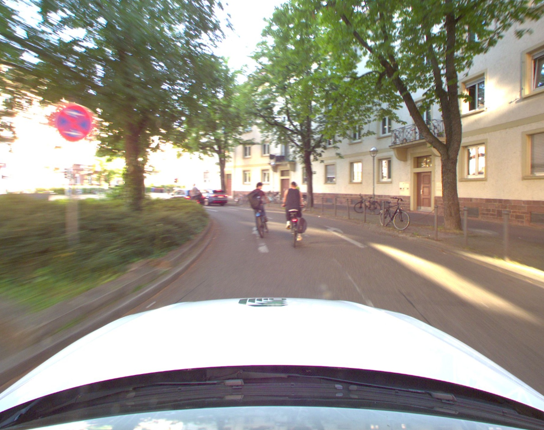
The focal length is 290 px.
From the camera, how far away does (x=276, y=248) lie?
763 cm

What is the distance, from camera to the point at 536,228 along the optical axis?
34.9ft

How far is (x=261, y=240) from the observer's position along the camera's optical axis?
882 cm

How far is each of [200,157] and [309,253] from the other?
92.2 feet

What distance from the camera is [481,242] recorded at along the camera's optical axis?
8336 mm

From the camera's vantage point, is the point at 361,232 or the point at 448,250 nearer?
the point at 448,250

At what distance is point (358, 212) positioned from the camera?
1753cm

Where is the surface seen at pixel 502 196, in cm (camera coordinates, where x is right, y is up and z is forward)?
(932, 78, 1232)

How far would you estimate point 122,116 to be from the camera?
21.8 feet

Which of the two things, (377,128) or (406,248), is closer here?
(406,248)

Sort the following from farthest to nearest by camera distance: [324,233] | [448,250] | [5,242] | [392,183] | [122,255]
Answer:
1. [392,183]
2. [324,233]
3. [448,250]
4. [122,255]
5. [5,242]

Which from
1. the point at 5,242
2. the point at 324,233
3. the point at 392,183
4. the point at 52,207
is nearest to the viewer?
the point at 5,242

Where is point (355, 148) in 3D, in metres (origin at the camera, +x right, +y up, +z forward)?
(6.32, 5.01, 22.17)

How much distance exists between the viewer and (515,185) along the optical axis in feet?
38.5

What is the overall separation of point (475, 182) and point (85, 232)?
1516 centimetres

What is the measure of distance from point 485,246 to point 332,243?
377 cm

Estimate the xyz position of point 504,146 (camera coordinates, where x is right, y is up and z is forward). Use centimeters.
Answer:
(936, 279, 1208)

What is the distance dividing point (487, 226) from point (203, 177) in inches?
1271

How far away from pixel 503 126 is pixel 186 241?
13.1 meters

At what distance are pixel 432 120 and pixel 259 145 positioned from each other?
66.2 ft

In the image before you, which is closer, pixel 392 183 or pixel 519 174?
pixel 519 174

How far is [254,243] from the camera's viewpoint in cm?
836

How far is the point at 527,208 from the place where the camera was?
37.1 ft
